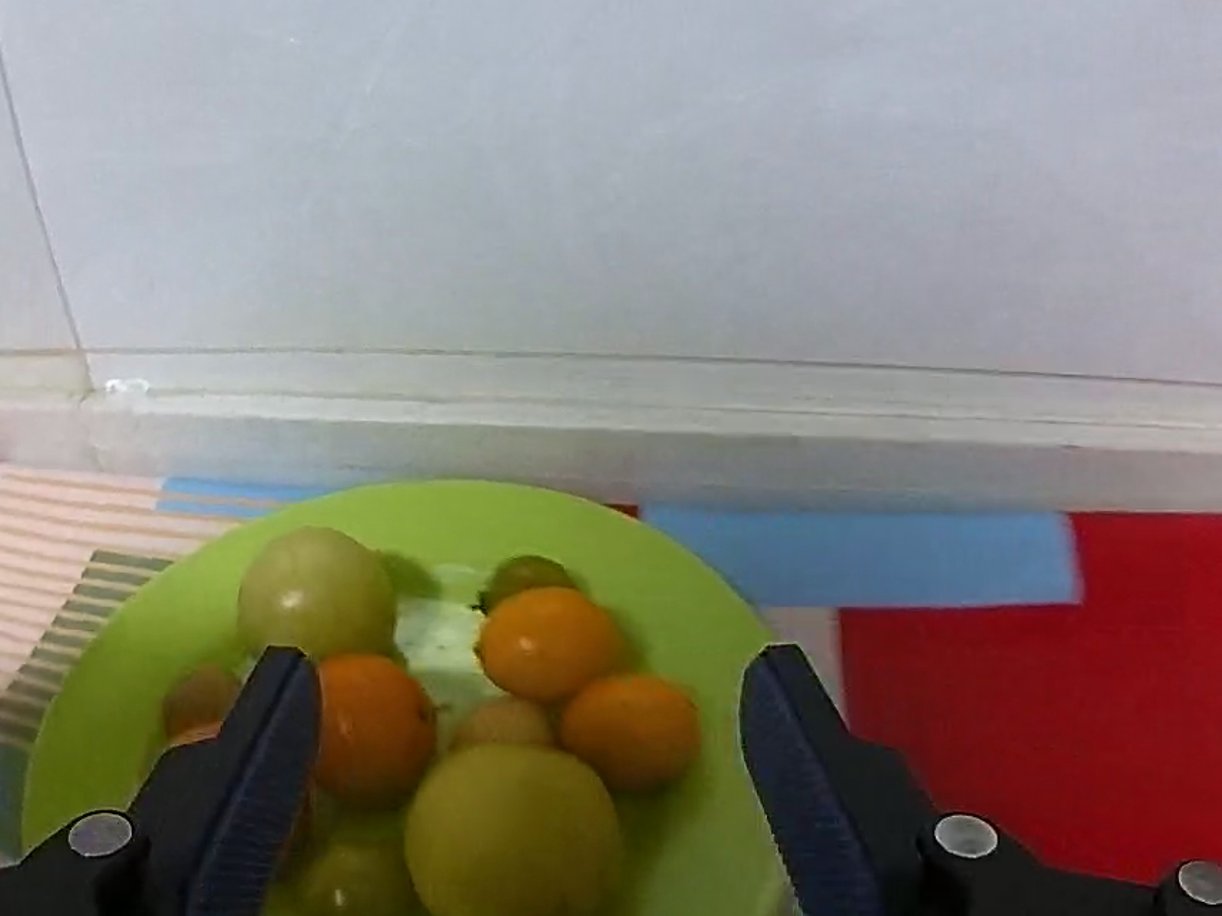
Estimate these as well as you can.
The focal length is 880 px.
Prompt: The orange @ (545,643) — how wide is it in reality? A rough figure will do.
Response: 4 cm

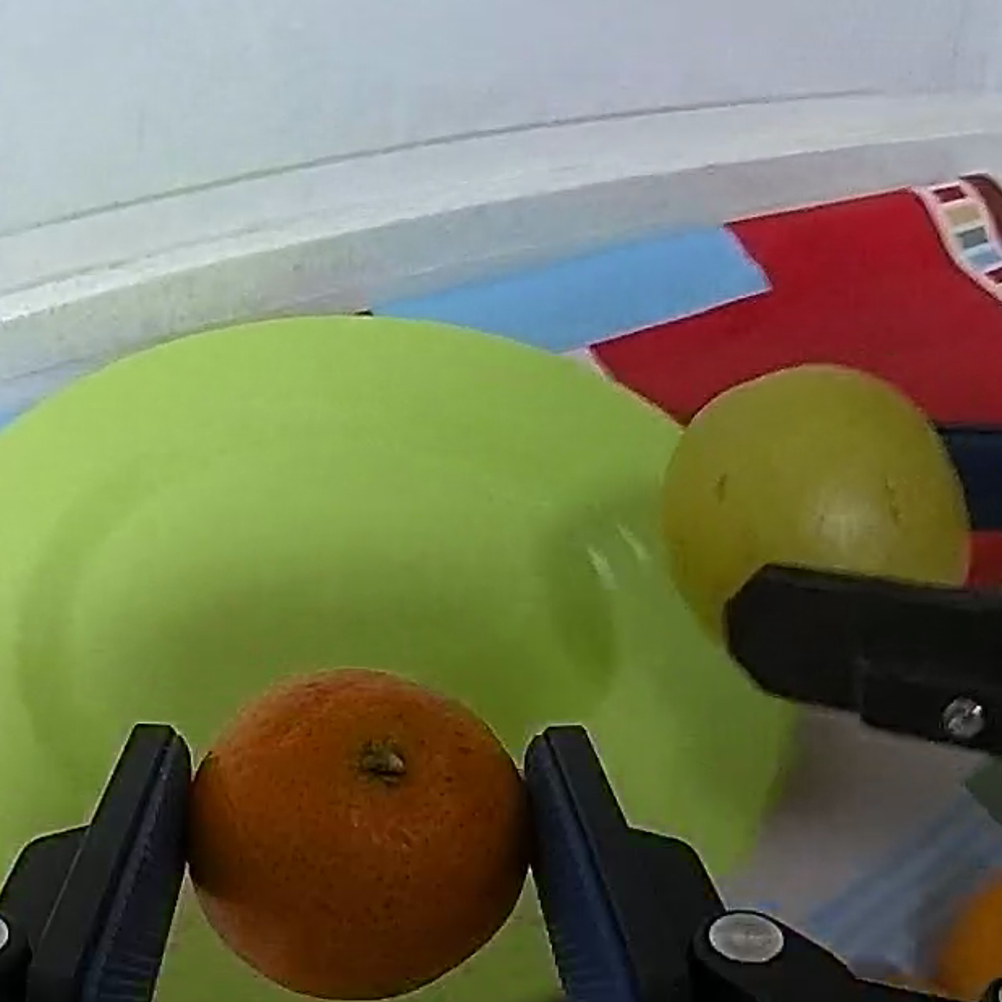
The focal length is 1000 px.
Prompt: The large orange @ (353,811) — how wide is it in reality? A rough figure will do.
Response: 4 cm

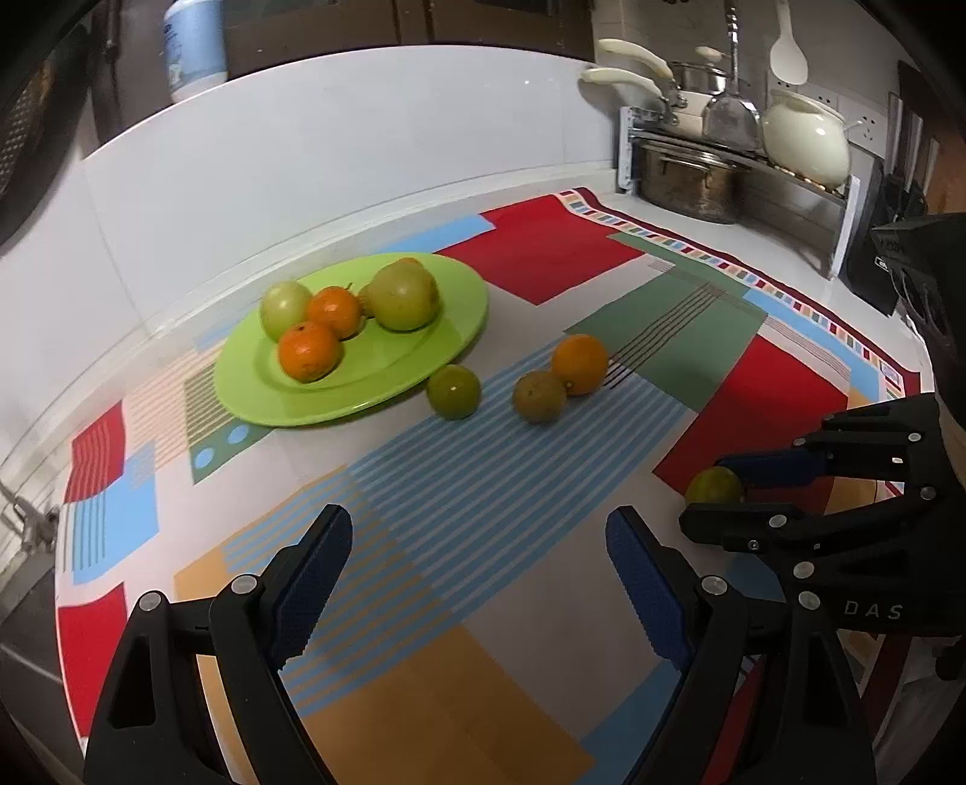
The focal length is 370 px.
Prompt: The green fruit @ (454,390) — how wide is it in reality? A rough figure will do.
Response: 3 cm

